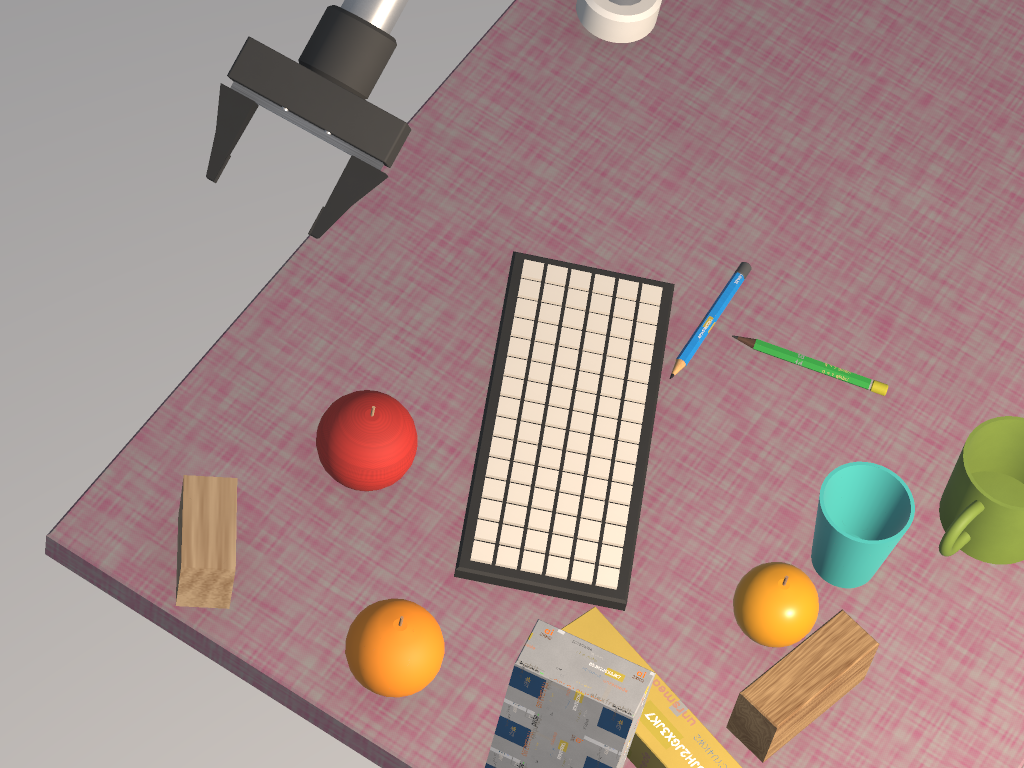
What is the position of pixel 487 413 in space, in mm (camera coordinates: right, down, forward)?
(-19, 23, 2904)

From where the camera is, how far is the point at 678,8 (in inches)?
125.11

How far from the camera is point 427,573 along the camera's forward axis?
2.832 m

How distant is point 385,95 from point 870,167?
0.893 m

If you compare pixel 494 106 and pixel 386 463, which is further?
pixel 494 106

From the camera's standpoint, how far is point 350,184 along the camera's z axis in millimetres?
2644

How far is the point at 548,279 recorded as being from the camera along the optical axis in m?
2.979

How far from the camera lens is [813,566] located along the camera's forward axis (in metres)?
2.884

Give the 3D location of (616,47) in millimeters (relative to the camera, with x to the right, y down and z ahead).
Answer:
(86, -278, 3144)

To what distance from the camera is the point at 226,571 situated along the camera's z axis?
2747 mm

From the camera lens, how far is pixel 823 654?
2778 millimetres

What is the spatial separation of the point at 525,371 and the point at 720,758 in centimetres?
36.8

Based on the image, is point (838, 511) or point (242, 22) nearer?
point (838, 511)

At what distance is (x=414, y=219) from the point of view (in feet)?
9.892

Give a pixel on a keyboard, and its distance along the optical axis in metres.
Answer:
(566,432), 2.904 metres

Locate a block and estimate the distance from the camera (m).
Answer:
[802, 685], 2.760 m

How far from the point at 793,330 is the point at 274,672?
0.527 m

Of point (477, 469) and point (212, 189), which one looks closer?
point (477, 469)

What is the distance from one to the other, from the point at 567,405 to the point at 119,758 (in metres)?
0.716
